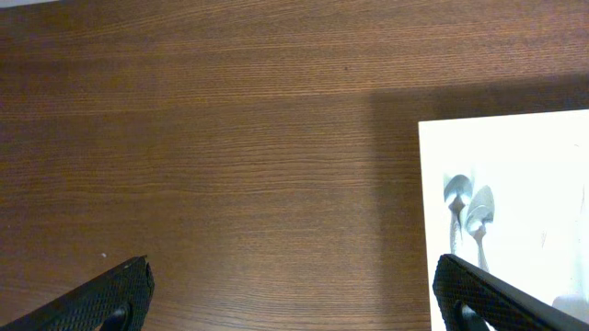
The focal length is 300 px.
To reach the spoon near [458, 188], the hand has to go right.
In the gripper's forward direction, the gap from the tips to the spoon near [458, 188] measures 200 millimetres.
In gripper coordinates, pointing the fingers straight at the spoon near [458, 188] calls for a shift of 172 millimetres right and 86 millimetres down.
